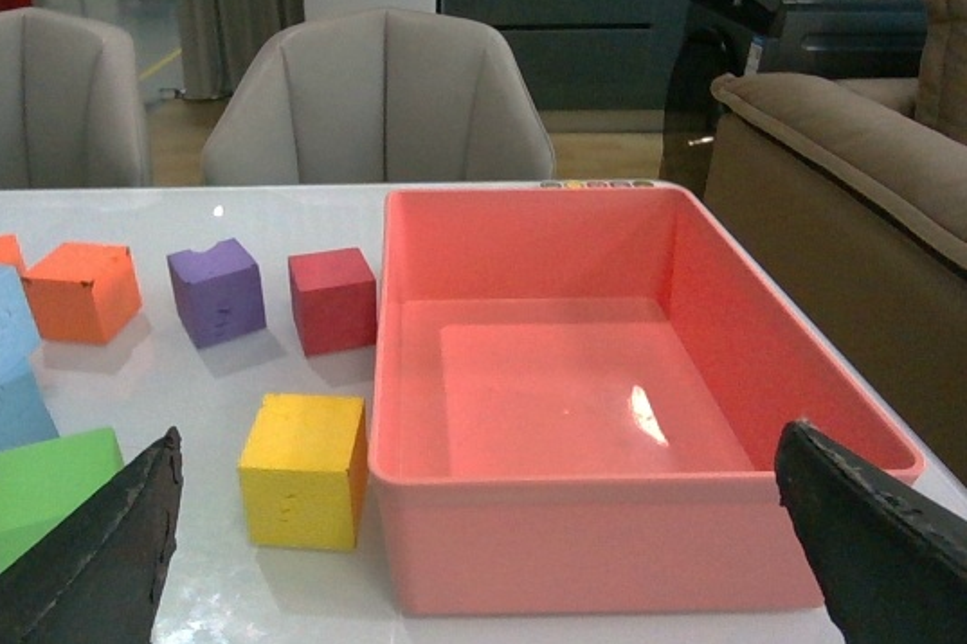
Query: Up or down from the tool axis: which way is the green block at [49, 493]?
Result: down
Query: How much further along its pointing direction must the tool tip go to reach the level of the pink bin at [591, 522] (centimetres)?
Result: 15.0
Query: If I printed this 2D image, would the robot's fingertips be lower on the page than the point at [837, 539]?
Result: no
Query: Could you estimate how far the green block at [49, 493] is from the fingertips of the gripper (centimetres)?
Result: 32.5
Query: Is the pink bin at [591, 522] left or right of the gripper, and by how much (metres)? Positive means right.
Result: 0.081
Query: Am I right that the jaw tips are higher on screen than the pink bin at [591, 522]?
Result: yes
